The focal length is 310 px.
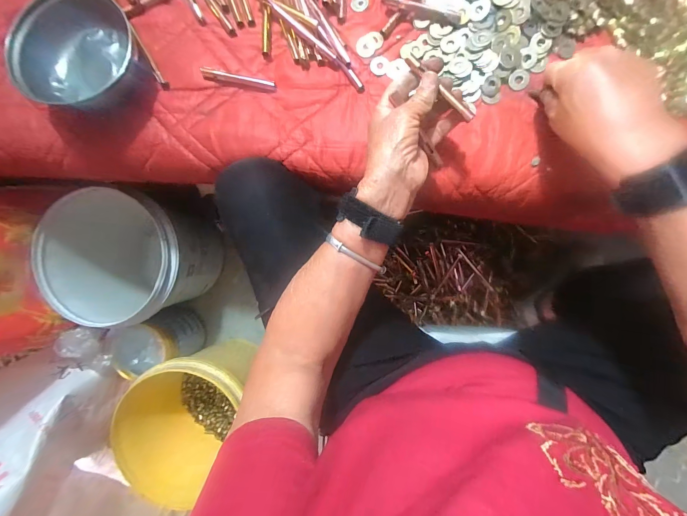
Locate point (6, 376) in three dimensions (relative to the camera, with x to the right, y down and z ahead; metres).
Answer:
(-0.837, 0.295, 0.770)

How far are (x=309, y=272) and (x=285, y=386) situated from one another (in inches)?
4.23

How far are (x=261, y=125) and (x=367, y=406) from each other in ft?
1.111

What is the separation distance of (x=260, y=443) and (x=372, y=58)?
41.4cm

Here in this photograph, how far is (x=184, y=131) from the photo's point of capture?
38.3 centimetres

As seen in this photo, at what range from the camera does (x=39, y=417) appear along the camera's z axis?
2.087 feet

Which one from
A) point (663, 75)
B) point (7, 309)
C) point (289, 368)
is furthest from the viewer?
point (7, 309)

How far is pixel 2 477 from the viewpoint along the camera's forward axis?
60.3 cm

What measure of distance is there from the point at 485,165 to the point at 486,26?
0.515ft

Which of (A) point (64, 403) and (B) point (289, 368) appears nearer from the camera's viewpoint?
(B) point (289, 368)

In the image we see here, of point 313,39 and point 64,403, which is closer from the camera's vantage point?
point 313,39

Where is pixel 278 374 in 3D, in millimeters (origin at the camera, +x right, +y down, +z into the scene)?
(-60, 108, 287)

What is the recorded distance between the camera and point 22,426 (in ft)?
2.104

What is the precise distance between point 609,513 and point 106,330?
82.8cm

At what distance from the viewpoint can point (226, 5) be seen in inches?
14.78

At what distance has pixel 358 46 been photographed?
14.53 inches

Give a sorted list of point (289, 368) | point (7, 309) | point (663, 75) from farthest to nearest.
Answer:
point (7, 309) > point (663, 75) > point (289, 368)

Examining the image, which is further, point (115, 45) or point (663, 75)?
point (115, 45)

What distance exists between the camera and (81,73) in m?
0.385

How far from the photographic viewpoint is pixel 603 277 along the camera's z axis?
65.3cm

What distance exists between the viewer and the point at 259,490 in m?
0.204

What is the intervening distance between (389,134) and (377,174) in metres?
0.037

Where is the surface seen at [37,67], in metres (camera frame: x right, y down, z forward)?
(-0.353, -0.220, 0.358)
